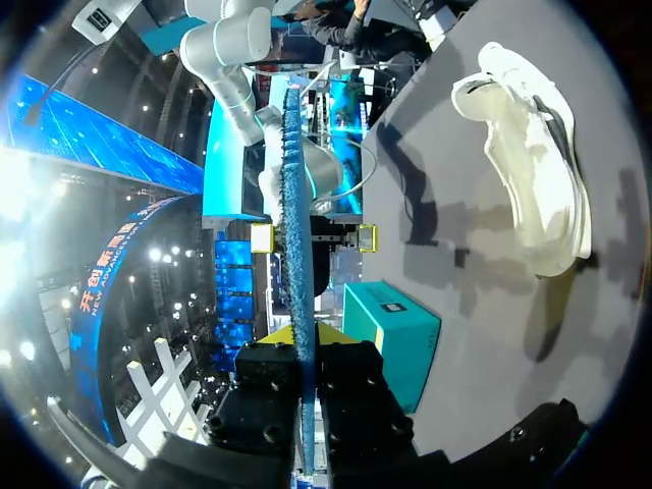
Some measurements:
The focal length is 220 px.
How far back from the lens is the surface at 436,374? About 36.5 centimetres
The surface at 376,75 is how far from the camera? About 212.1 centimetres
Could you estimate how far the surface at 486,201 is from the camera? About 26.7 centimetres
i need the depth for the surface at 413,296 About 52.1 centimetres
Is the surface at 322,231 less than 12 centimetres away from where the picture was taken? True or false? False
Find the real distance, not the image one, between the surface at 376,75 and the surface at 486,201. About 286.6 centimetres
